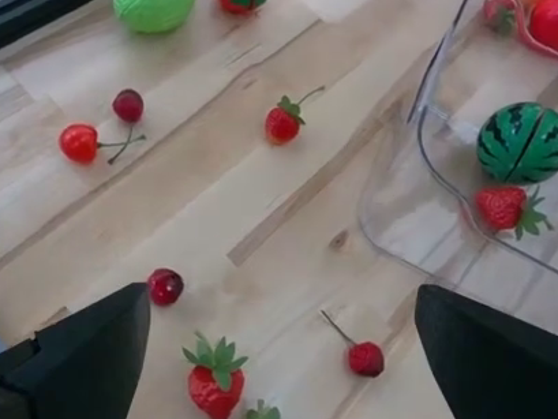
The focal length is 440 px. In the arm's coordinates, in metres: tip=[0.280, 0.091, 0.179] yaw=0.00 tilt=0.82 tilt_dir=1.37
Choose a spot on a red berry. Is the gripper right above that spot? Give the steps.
Red berry: pixel (164, 281)
Spot straight below the gripper: (208, 375)
Offset right in the image ≈ -0.027 m
Offset up in the image ≈ 0.054 m
Image right, in the arm's axes = (cos(yaw), sin(yaw)) = (cos(0.00), sin(0.00)) = (1.000, 0.000)
Image up, in the arm's axes = (-sin(yaw), cos(yaw)) = (0.000, 1.000)
Move = offset right × image right + offset up × image up = -0.027 × (1.000, 0.000) + 0.054 × (0.000, 1.000) = (-0.027, 0.054) m
Goal = tip + move = (0.280, 0.091) + (-0.027, 0.054) = (0.253, 0.145) m
Distance to move = √((-0.027)² + 0.054²) = 0.060 m
Lined up (within 0.02 m)? 0.060 ≥ 0.02, so no
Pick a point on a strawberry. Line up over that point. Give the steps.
Strawberry: pixel (216, 380)
Spot straight below the gripper: (208, 375)
Offset right in the image ≈ 0.004 m
Offset up in the image ≈ -0.002 m
Image right, in the arm's axes = (cos(yaw), sin(yaw)) = (cos(0.00), sin(0.00)) = (1.000, 0.000)
Image up, in the arm's axes = (-sin(yaw), cos(yaw)) = (0.000, 1.000)
Move = offset right × image right + offset up × image up = 0.004 × (1.000, 0.000) + (-0.002) × (0.000, 1.000) = (0.004, -0.002) m
Goal = tip + move = (0.280, 0.091) + (0.004, -0.002) = (0.284, 0.089) m
Distance to move = √(0.004² + (-0.002)²) = 0.004 m
Already lined up (within 0.02 m)? 0.004 < 0.02, so yes
